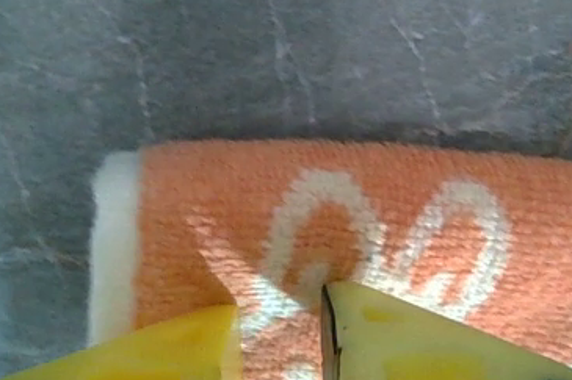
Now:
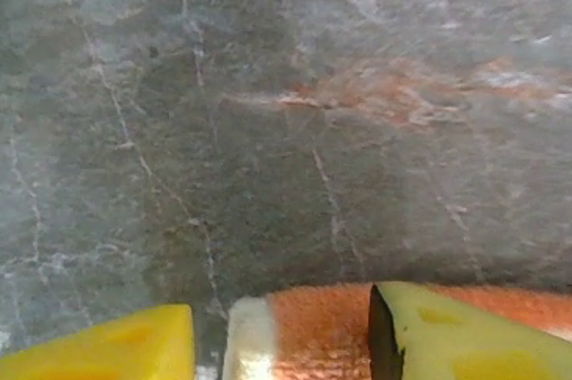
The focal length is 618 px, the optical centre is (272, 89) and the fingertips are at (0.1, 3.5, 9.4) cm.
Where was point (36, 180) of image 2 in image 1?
out of view
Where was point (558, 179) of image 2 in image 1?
[522, 5]
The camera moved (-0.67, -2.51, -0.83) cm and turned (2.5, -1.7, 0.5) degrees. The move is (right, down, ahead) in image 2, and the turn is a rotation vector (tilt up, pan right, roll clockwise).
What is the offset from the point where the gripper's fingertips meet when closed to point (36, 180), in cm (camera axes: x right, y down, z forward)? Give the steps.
Match in image 1: out of view, so can't triangulate
Depth by eye ≈ 9.8 cm
Right of the camera = (x - centre x) · depth / focal length = (36 - 272) · 9.8 / 618 = -3.7 cm
Down from the camera = (y - centre y) · depth / focal length = (180 - 89) · 9.8 / 618 = 1.4 cm
From the fingertips = (right, down, depth) - fingertips = (-3.7, 1.4, 9.8) - (0.1, 3.5, 9.4) = (-3.8, -2.1, 0.4) cm
Would the fingertips close on that exact spot? maybe
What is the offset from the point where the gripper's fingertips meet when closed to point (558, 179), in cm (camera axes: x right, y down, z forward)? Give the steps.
Match in image 1: (522, 5)
Lens distortion: small
Corrected for the turn = (522, 5) rotated by (-2.5, 1.7, -0.5) degrees = (542, 29)
Shift in y = 29 - 179 = -150 px
Pixels from centre = 29 - 89 = -60 px
Depth = (focal length · move down - pixels from centre · move ahead) / shift = (618 · (-2.51) - (-60) · (-0.83)) / (-150) = (-1551.18 - 49.8) / (-150) = -1600.98 / (-150) = 10.7 cm
Right of the camera = (x - centre x) · depth / focal length = (558 - 272) · 10.7 / 618 = 5.0 cm
Down from the camera = (y - centre y) · depth / focal length = (179 - 89) · 10.7 / 618 = 1.6 cm
From the fingertips = (right, down, depth) - fingertips = (5.0, 1.6, 10.7) - (0.1, 3.5, 9.4) = (4.9, -1.9, 1.3) cm
Would the fingertips close on that exact spot? no
